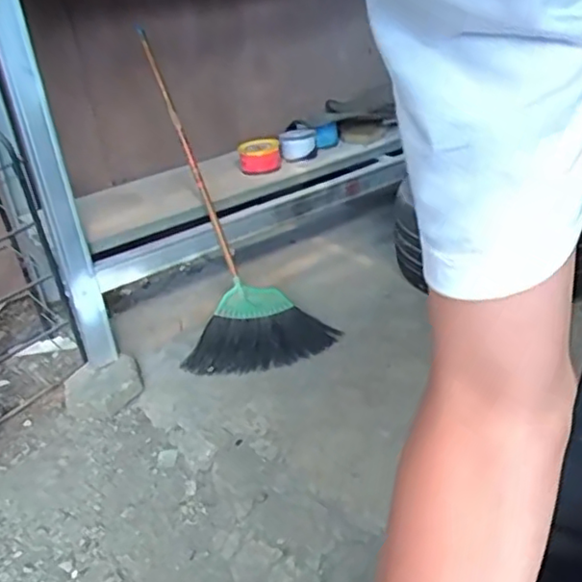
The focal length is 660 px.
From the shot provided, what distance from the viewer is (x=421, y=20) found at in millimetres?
224

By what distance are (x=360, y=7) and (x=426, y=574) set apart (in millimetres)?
2306

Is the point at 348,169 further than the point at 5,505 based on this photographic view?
Yes

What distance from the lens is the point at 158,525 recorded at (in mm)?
1357

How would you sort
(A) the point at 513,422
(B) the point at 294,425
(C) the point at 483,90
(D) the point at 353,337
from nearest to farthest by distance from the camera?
(C) the point at 483,90, (A) the point at 513,422, (B) the point at 294,425, (D) the point at 353,337

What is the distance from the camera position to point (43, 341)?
1788 mm

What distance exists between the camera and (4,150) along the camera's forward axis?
155.8cm

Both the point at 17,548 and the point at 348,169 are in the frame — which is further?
the point at 348,169

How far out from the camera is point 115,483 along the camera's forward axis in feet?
4.858

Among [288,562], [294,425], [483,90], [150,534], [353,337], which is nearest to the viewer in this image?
[483,90]

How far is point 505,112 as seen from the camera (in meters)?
0.229

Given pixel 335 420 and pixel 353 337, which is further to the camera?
pixel 353 337

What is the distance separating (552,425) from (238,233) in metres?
1.520

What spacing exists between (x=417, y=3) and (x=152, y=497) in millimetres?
1371

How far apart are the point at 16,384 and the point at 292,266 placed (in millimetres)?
904

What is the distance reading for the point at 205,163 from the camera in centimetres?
203.0

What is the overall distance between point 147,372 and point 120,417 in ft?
0.470

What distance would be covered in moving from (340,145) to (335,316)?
0.560 meters

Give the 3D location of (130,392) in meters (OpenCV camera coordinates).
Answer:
(-0.406, 0.256, 1.646)

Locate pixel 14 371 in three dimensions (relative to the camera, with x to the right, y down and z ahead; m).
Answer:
(-0.742, 0.217, 1.746)

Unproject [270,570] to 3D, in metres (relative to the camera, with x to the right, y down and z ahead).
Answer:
(-0.037, 0.519, 1.202)

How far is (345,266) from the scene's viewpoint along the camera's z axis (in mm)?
2168

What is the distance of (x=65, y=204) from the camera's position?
1496 mm
